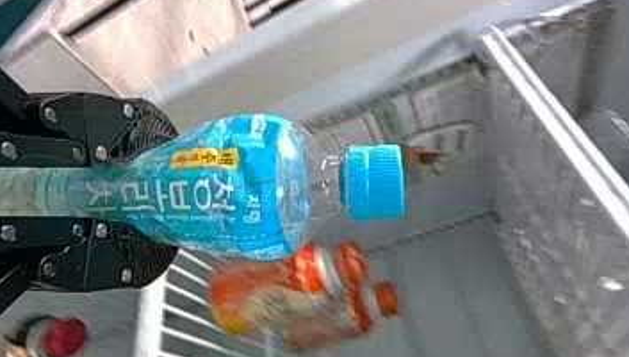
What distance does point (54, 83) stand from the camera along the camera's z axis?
1.077m

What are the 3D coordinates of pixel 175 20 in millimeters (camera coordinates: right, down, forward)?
(-653, -741, 1799)

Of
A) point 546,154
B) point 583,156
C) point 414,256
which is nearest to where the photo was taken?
point 583,156

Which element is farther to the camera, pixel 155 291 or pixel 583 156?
pixel 155 291

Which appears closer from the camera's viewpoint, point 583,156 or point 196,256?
point 583,156

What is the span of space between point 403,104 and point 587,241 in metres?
0.179

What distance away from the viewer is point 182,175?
130 millimetres

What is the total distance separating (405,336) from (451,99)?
0.325 m

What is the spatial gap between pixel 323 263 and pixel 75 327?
0.253 m

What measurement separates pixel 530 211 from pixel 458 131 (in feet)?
0.328

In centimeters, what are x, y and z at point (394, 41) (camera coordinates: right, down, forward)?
(6.3, -10.7, 31.0)

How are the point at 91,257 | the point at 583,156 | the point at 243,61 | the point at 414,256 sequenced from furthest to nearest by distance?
the point at 414,256 > the point at 243,61 > the point at 583,156 > the point at 91,257

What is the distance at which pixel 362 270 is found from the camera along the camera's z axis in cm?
30.9

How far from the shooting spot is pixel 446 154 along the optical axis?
0.419 meters

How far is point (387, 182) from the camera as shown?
0.141 m

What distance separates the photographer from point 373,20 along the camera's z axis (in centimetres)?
29.3

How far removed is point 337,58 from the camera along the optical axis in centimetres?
31.4

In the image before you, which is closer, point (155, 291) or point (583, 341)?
point (155, 291)

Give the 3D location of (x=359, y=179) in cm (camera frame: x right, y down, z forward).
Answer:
(1.6, 0.0, 14.2)

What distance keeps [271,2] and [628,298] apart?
368.6 cm

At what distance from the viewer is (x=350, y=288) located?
0.311 m

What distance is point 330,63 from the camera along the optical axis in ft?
1.038

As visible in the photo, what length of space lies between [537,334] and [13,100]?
1.792 feet
